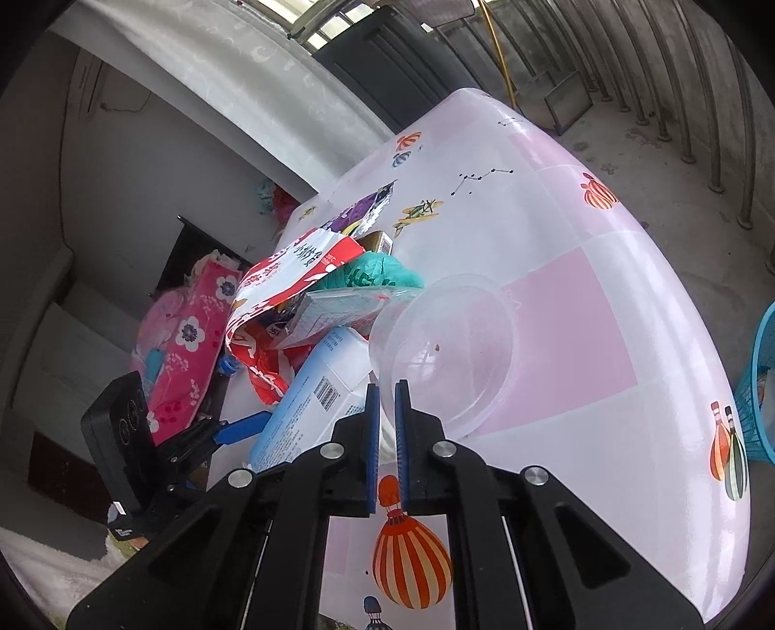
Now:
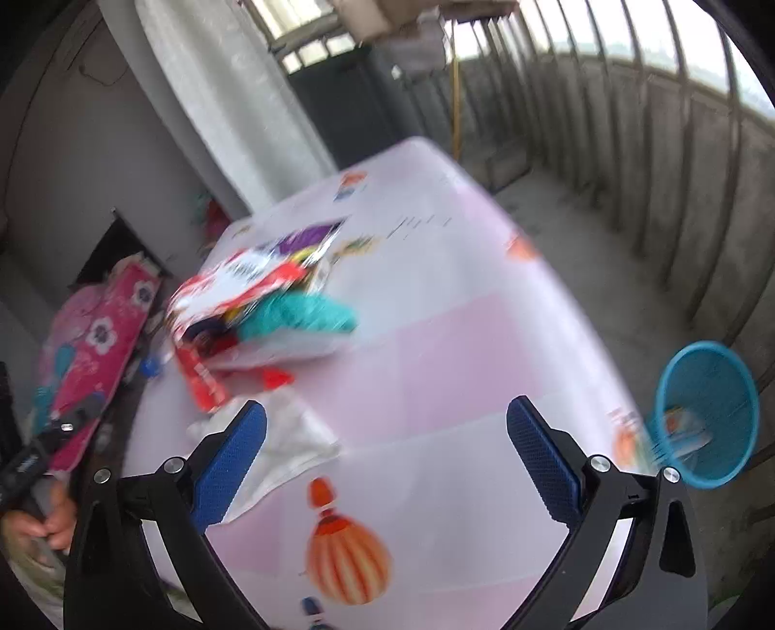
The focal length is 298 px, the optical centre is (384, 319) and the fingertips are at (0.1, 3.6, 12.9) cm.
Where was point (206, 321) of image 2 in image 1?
[271, 309]
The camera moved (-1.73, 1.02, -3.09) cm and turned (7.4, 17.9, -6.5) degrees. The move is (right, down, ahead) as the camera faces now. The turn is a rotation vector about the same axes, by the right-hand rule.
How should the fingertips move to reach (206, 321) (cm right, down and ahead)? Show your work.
In image 1: (271, 309)
Lens distortion: too large to triangulate
Depth by eye: about 25.5 cm
Right of the camera: about -17.4 cm
Down from the camera: about 0.1 cm
From the fingertips = (right, down, depth) - fingertips = (-17.4, 0.1, 25.5) - (0.1, 3.6, 12.9) = (-17.5, -3.5, 12.6) cm
Would the fingertips close on that exact spot? no
